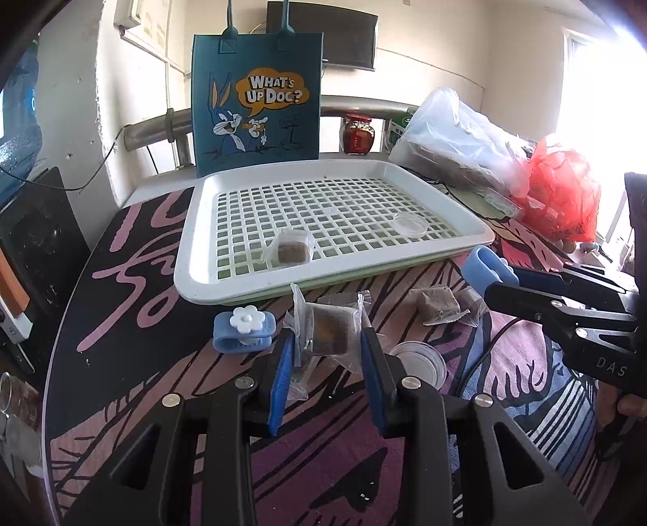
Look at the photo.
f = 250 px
The surface at column 377, row 133 is how far from the camera? -> 58.9 centimetres
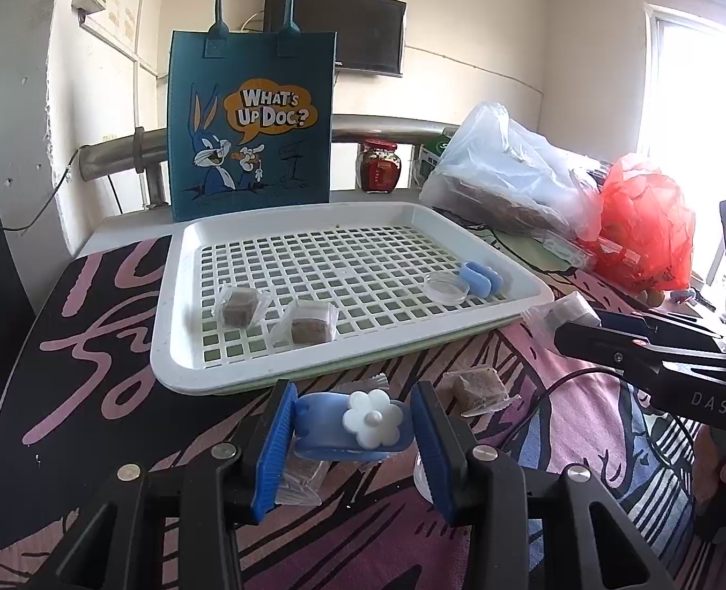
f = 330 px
The surface at column 505, row 170 is how far from the camera? -> 49.0 centimetres
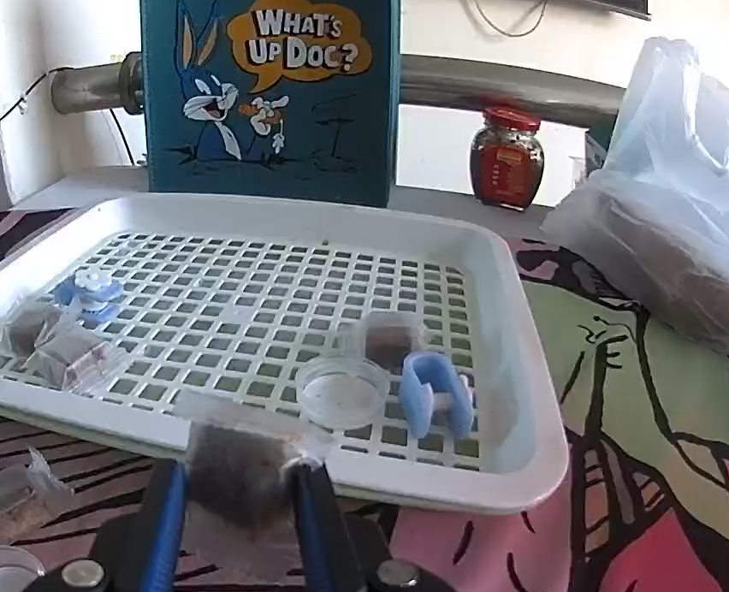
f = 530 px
The surface at column 599, row 435 is how far from the camera? -> 24.1 centimetres
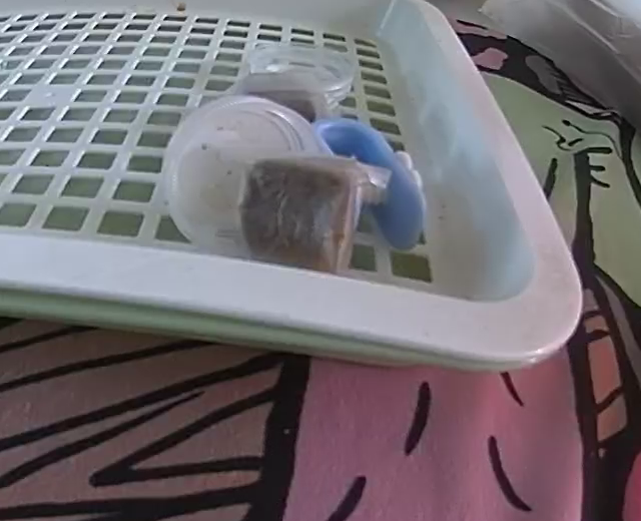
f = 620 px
The surface at column 586, row 381 is how far from the camera? -> 16.2 centimetres
